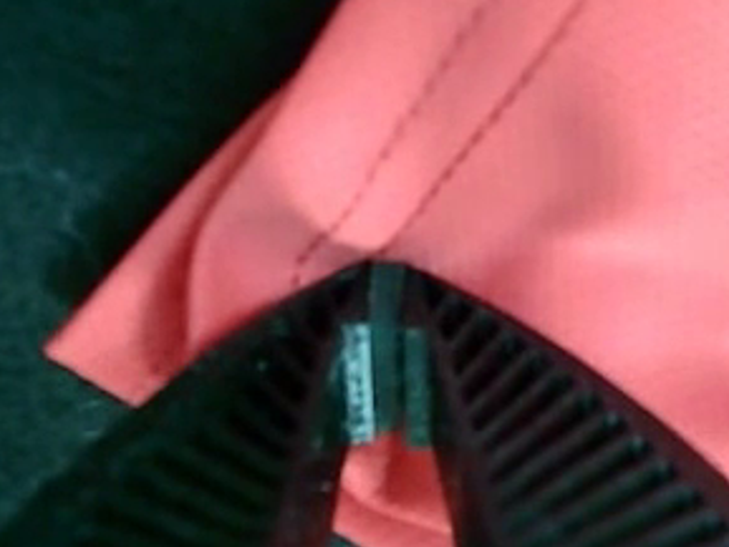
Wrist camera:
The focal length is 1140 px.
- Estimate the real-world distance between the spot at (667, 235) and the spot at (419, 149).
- about 1.2 inches
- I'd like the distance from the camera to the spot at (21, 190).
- about 5.5 inches
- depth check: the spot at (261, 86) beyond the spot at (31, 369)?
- nope
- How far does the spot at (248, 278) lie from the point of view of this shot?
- about 5.3 inches
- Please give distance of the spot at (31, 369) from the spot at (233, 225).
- about 1.5 inches
